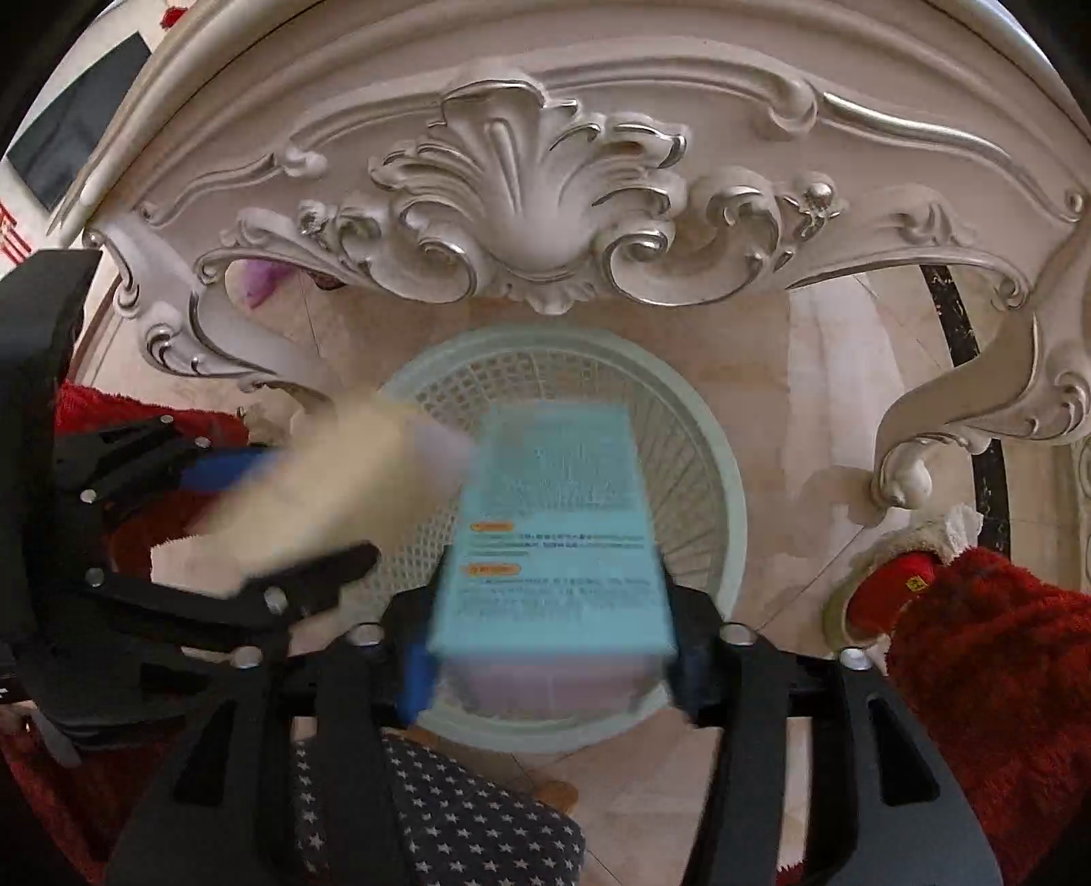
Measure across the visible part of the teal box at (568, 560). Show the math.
True size: about 4.5 cm
Endpoints: (445, 559), (661, 562)
Size in the image = sqrt((661 - 445)^2 + (562 - 559)^2) = 216 px
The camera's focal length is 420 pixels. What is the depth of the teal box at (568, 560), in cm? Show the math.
Distance = focal length * true size / size in the image = 420 * 4.5 / 216 = 8.8 cm
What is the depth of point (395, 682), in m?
0.07
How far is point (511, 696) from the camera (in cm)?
8.1
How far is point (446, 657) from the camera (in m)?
0.07
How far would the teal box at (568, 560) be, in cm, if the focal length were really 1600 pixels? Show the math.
Distance = focal length * true size / size in the image = 1600 * 4.5 / 216 = 33.3 cm
